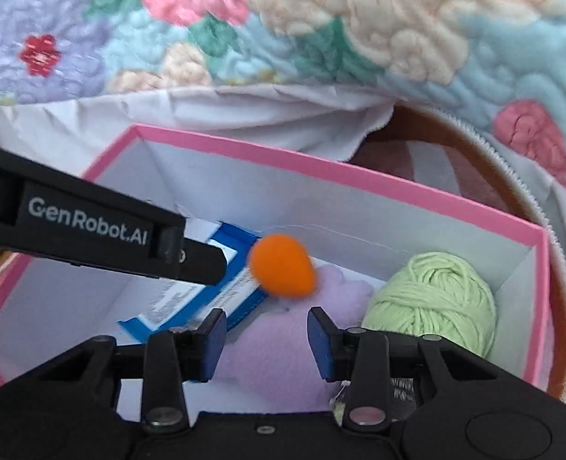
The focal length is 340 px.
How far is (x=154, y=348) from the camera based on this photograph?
0.267 ft

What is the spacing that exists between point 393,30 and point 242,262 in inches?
7.58

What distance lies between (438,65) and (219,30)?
6.25 inches

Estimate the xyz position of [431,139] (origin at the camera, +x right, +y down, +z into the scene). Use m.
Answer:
(0.104, -0.063, 0.218)

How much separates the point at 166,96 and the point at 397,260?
0.23 metres

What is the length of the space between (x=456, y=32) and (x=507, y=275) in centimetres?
13.1

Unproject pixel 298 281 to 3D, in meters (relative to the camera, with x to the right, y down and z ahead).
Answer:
(0.010, 0.033, 0.218)

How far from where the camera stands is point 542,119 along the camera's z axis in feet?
0.38

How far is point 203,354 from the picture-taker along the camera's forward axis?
9.4cm

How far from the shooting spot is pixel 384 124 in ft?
0.74

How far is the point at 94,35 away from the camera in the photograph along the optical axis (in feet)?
0.77

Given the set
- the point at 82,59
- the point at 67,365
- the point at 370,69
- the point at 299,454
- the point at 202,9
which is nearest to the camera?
the point at 299,454

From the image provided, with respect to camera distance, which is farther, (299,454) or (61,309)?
(61,309)

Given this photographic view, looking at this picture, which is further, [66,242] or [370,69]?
[370,69]

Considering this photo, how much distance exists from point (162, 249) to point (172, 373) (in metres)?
0.03

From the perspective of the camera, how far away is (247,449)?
0.161 ft

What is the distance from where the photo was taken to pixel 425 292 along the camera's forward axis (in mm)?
169

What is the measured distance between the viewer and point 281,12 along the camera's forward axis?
0.17 m

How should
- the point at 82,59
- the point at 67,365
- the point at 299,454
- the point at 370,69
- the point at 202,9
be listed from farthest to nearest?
the point at 82,59, the point at 202,9, the point at 370,69, the point at 67,365, the point at 299,454

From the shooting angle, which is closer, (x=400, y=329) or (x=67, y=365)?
(x=67, y=365)

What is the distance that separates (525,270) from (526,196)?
0.04 meters

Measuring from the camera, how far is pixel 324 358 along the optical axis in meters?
0.10

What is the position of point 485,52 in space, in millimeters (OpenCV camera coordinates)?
(87, -75, 113)
